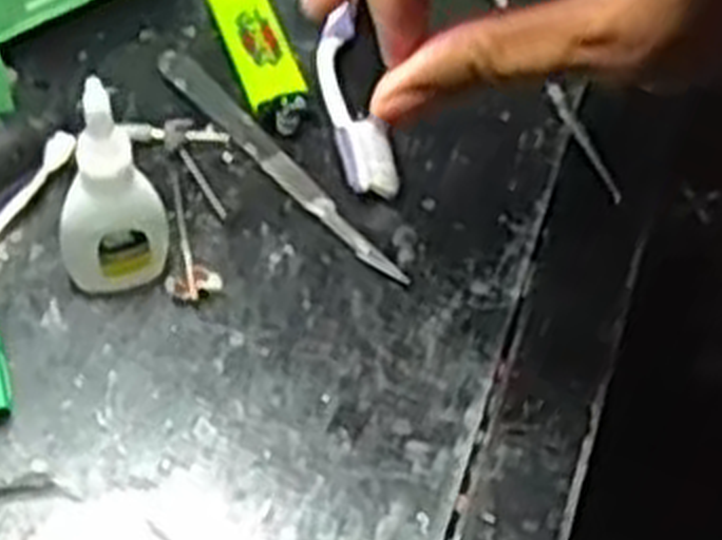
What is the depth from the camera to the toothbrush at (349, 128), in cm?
49.5
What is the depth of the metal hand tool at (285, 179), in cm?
50.3
